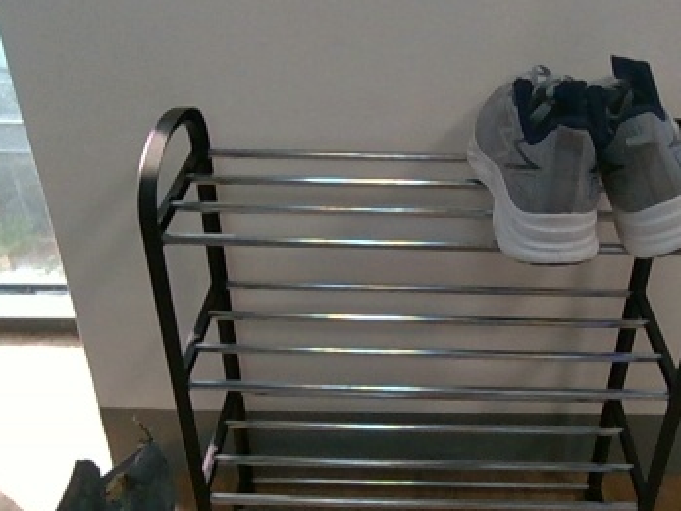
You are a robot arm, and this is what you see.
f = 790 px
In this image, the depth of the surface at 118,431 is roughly 97.2 cm.
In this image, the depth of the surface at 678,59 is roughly 67.0 cm.
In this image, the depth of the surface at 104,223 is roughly 81.4 cm.
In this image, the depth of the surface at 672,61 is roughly 67.1 cm.
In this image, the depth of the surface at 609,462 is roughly 93.7 cm.
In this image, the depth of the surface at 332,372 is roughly 93.4 cm.
